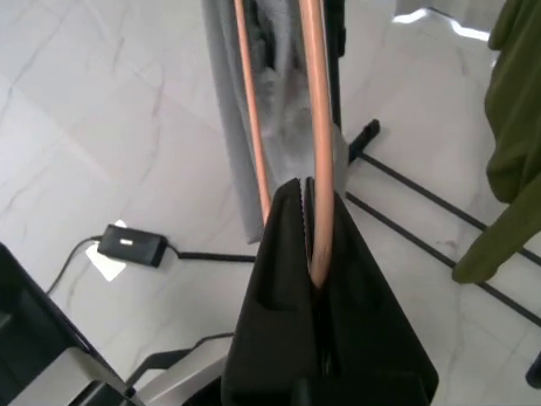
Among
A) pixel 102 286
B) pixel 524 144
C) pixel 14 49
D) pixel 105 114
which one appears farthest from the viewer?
pixel 14 49

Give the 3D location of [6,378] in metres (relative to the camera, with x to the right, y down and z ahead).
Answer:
(-0.284, 0.189, 0.403)

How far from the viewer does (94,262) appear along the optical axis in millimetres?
1205

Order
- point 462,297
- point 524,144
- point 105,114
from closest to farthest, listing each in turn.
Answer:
point 524,144 → point 462,297 → point 105,114

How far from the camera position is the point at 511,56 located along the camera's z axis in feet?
1.946

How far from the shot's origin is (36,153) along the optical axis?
145.7cm

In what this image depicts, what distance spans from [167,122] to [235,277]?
0.677 meters

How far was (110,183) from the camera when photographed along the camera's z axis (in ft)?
4.392

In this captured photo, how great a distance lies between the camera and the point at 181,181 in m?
1.296

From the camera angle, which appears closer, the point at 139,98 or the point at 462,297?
the point at 462,297

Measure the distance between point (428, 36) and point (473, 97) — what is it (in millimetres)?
325

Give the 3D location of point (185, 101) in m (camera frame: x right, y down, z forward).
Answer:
(-0.329, -0.396, 1.462)

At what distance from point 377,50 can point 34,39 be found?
1621 millimetres

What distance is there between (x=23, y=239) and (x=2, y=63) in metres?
1.011

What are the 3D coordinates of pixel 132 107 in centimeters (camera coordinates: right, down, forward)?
(-54.6, -38.2, 149.4)

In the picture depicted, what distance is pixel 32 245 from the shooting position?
1.268 m

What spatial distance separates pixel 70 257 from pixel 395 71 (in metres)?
1.285

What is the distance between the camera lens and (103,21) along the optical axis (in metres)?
1.790

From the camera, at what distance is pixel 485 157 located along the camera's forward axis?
1.138 metres

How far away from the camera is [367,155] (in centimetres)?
121.5

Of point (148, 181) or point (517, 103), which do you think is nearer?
point (517, 103)

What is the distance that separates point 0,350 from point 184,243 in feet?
2.524

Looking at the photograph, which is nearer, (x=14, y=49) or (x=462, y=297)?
(x=462, y=297)
